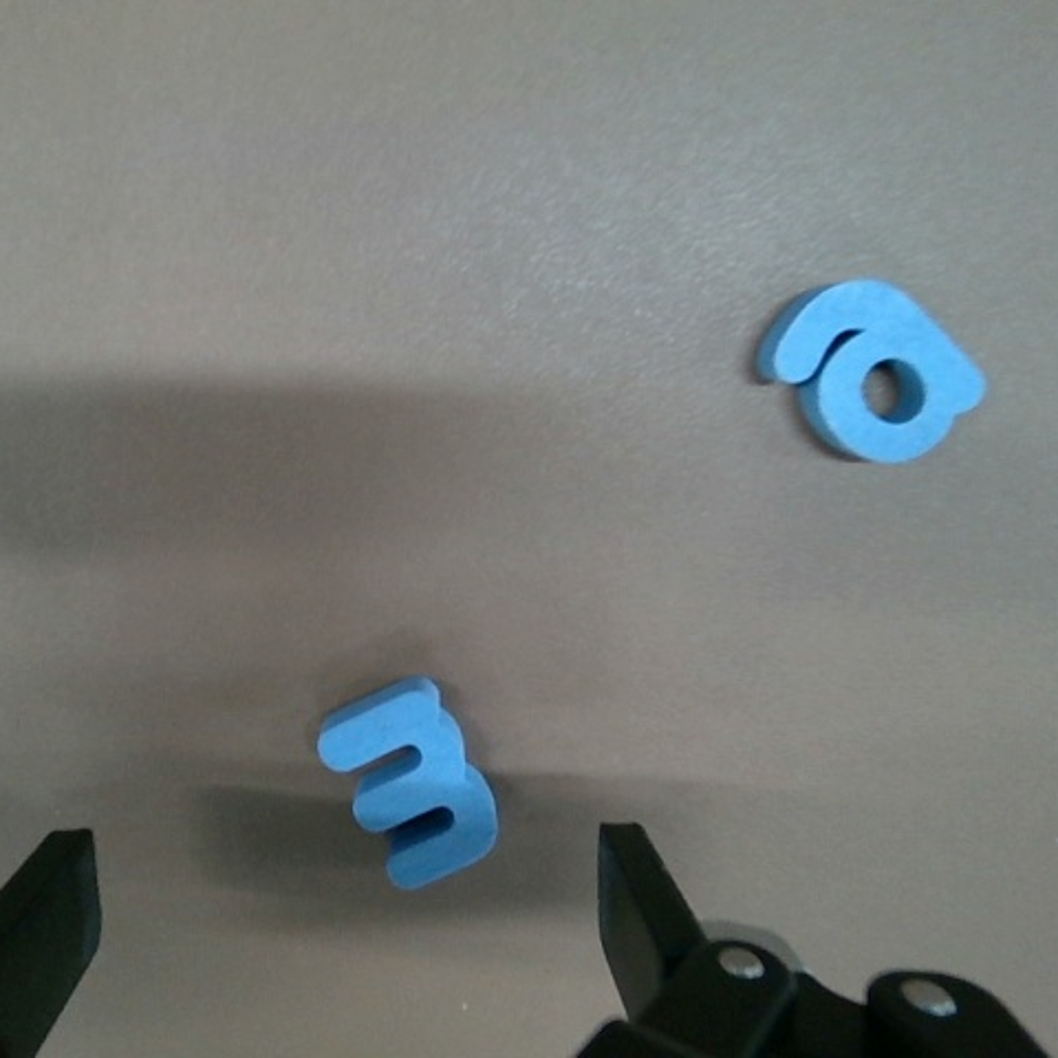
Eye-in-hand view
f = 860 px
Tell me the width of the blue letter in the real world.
2.4 cm
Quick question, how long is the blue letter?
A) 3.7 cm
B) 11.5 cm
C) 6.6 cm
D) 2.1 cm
A)
